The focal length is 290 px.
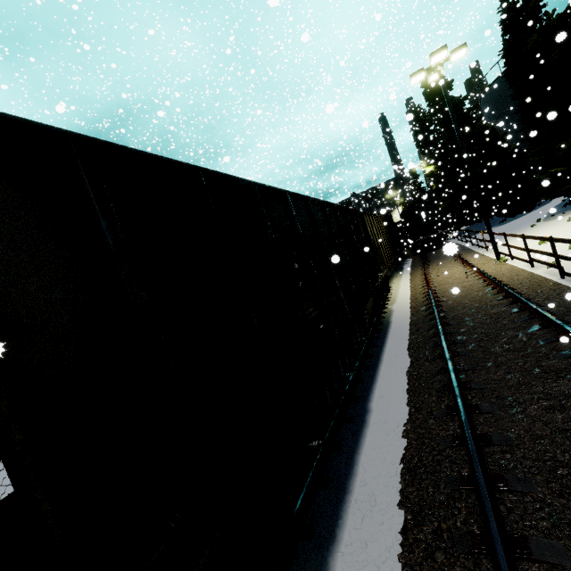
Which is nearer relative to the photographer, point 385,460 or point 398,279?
point 385,460

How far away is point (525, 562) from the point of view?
240cm

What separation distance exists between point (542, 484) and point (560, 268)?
28.5 feet

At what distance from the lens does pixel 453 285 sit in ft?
39.8

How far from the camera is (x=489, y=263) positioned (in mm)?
14031

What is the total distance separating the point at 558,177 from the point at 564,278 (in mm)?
12390

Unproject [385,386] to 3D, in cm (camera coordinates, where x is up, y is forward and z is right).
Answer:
(-214, 604, 212)

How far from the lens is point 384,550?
2.95m

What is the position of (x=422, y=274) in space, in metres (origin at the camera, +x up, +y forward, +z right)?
(0.67, 17.27, 8.28)

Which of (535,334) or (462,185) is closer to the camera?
(535,334)

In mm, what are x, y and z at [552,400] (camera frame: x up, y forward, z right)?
(-1630, 4059, 3799)

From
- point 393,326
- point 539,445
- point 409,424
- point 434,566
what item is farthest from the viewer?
point 393,326

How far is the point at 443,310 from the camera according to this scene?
9297 mm

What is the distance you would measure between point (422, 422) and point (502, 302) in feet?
19.0

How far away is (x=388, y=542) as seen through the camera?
3.01 metres

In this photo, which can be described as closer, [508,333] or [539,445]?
[539,445]

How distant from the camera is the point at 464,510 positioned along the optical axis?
2980mm

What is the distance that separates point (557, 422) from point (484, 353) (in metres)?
2.36

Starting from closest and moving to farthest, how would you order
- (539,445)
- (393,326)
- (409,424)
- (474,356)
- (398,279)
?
(539,445), (409,424), (474,356), (393,326), (398,279)

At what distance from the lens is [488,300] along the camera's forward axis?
8953 mm

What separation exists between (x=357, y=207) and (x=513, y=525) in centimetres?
7656

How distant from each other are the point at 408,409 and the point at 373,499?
77.1 inches

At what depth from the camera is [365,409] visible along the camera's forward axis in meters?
5.41
